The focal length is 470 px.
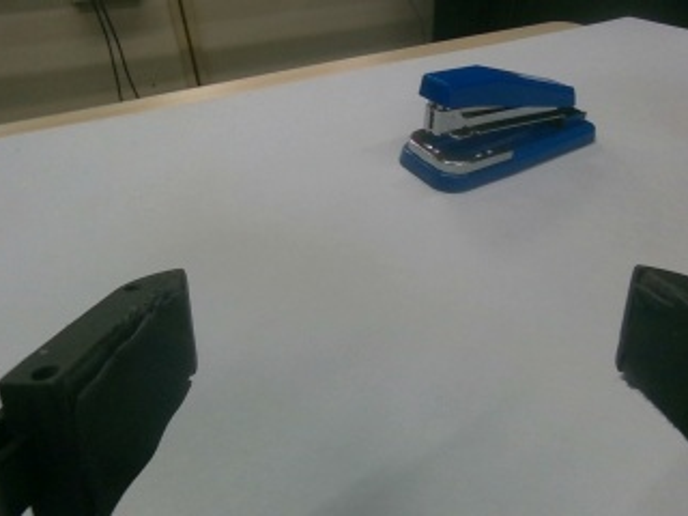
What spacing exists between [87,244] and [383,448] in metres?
0.183

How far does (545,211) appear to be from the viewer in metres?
0.249

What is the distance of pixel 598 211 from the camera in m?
0.247

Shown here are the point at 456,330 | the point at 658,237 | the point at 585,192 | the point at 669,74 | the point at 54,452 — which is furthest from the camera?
the point at 669,74

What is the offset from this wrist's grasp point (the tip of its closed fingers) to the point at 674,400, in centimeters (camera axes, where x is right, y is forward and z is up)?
(4.3, -3.4, -1.8)

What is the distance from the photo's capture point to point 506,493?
13.6 cm

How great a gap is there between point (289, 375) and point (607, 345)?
123mm

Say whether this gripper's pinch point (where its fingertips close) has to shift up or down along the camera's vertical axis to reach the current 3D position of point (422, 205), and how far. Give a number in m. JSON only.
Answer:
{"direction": "up", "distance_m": 0.036}

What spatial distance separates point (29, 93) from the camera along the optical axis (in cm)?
118.9

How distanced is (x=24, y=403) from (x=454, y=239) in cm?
20.1

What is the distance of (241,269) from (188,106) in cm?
22.1

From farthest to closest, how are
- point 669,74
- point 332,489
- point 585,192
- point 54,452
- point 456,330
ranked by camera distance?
point 669,74, point 585,192, point 456,330, point 332,489, point 54,452

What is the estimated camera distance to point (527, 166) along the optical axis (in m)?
0.285

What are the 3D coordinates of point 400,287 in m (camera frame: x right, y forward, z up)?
(0.026, 0.207, -0.013)

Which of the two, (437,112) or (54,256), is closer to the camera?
(54,256)

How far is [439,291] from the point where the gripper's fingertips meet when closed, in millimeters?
97

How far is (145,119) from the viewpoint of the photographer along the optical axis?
0.363 meters

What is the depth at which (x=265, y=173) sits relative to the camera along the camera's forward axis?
0.959 ft

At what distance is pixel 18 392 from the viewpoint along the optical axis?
0.058 m

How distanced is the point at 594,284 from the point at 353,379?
0.118 metres

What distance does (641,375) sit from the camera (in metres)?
0.085

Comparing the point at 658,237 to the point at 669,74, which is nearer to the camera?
the point at 658,237

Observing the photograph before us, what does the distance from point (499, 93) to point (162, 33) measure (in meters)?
1.303

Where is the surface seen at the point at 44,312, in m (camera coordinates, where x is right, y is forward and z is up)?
(-0.128, 0.202, -0.023)

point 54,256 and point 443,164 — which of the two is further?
point 443,164

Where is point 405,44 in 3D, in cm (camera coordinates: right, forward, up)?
(22.7, 169.8, 78.7)

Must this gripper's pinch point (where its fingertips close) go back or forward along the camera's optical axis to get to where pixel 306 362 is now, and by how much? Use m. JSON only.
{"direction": "forward", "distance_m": 0.065}
